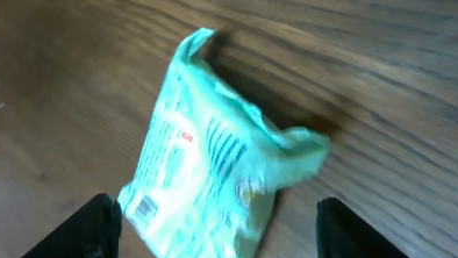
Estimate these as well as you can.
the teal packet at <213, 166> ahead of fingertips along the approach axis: 5cm.
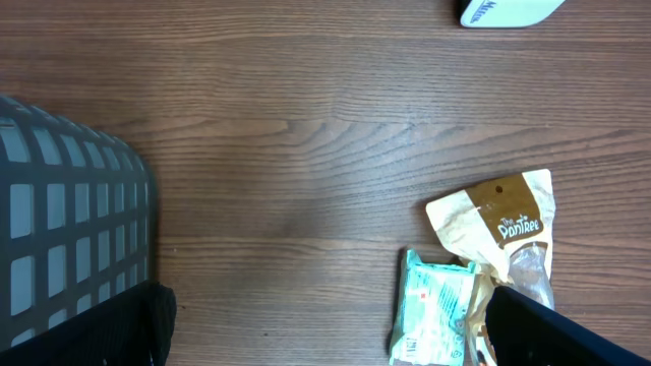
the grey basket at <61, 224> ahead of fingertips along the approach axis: 8cm.
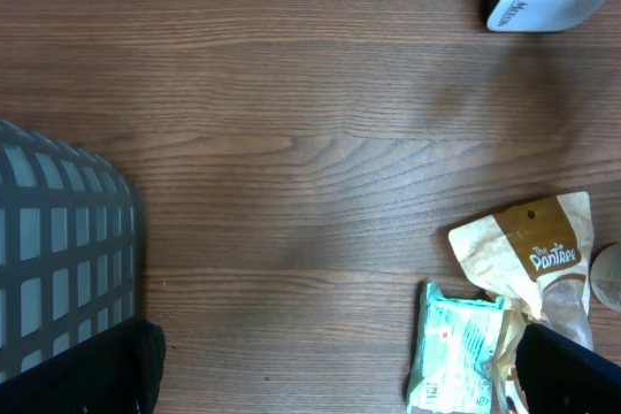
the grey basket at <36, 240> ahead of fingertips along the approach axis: 9cm.
